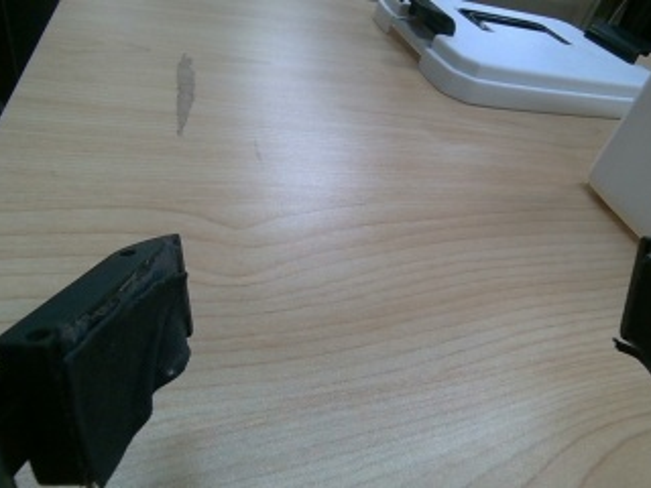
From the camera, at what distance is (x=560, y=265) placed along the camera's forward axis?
190mm

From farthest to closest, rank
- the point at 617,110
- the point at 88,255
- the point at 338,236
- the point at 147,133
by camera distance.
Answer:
1. the point at 617,110
2. the point at 147,133
3. the point at 338,236
4. the point at 88,255

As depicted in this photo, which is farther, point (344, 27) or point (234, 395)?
point (344, 27)

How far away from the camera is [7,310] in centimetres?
12.7

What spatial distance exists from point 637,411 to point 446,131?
0.595 feet

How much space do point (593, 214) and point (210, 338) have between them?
20.8cm

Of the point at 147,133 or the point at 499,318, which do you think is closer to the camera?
the point at 499,318

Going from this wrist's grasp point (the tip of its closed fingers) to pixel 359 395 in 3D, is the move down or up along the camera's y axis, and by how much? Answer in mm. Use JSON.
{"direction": "down", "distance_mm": 42}

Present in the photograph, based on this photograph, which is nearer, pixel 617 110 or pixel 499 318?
pixel 499 318

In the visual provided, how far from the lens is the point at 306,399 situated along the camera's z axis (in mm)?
123

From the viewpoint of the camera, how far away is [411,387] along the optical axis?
13.1 centimetres

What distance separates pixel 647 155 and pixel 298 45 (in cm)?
23.2

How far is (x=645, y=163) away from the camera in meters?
0.212

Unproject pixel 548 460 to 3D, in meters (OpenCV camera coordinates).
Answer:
(0.064, 0.062, 0.121)

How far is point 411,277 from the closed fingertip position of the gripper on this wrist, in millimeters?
58

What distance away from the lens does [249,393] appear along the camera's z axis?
0.121m

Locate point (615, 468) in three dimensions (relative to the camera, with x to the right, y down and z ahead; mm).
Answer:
(85, 66, 123)

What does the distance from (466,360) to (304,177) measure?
0.345 ft

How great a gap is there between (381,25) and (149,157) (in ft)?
0.939

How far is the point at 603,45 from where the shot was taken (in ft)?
1.370

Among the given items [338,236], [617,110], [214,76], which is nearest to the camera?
[338,236]

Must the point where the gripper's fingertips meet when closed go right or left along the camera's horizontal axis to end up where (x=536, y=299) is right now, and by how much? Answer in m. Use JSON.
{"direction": "right", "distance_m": 0.065}

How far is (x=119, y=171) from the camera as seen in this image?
0.587ft

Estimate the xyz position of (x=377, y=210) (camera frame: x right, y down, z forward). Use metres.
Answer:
(0.023, -0.015, 0.192)

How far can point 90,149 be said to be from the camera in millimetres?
185

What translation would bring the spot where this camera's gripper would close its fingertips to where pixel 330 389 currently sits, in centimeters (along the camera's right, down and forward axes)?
(-1.7, 4.0, 1.6)

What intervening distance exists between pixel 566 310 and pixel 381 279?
3.03 inches
